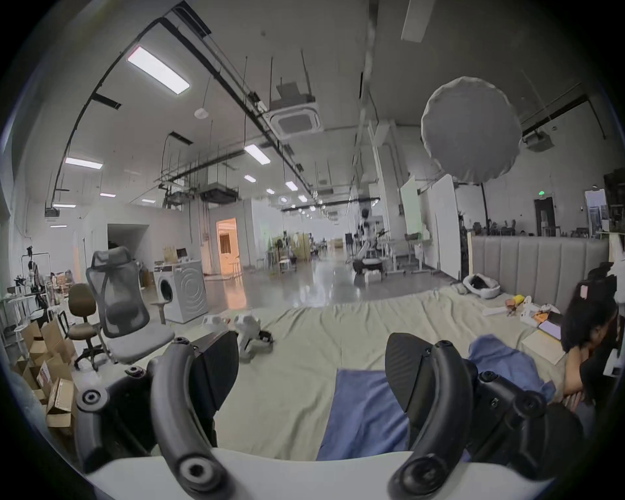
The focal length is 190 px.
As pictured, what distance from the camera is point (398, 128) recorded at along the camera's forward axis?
592.8 cm

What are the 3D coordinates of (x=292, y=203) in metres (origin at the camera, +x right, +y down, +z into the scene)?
(-0.907, -2.110, 8.179)

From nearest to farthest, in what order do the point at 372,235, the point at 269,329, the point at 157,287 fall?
the point at 269,329, the point at 157,287, the point at 372,235

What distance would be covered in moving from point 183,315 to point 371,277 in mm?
3346

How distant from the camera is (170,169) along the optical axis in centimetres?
603.1

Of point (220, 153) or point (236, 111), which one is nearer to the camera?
point (236, 111)

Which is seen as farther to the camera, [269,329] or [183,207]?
[183,207]

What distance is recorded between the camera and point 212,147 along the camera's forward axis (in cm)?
583.9

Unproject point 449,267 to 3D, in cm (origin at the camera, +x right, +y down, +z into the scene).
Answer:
(248.9, 31.8, 280.1)

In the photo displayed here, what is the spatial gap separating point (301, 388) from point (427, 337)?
0.53 metres

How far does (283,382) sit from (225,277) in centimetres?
649.9

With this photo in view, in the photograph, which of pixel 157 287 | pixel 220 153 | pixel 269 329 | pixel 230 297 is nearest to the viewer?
pixel 269 329

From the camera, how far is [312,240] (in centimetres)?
815.5

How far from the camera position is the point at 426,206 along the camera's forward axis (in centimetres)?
366.2

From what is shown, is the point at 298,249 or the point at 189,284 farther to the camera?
the point at 298,249

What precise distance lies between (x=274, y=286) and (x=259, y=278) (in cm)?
150.6

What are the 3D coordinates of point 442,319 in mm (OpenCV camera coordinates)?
(635, 338, 729)

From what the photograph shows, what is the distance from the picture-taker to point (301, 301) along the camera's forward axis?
307.9cm

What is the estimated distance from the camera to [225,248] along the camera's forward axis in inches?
297.15

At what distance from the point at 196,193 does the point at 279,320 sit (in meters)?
7.16

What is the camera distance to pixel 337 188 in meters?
8.14

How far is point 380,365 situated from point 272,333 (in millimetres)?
565

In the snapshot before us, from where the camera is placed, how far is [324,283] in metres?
4.11
